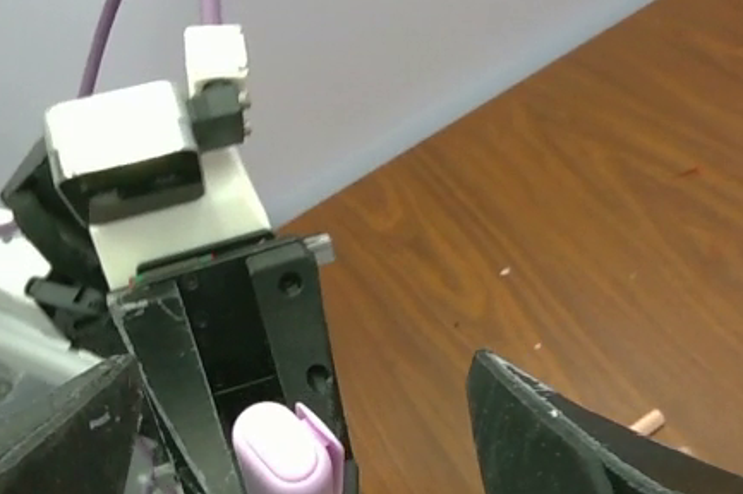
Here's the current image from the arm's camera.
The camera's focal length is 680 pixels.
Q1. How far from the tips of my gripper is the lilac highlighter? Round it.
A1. about 2 centimetres

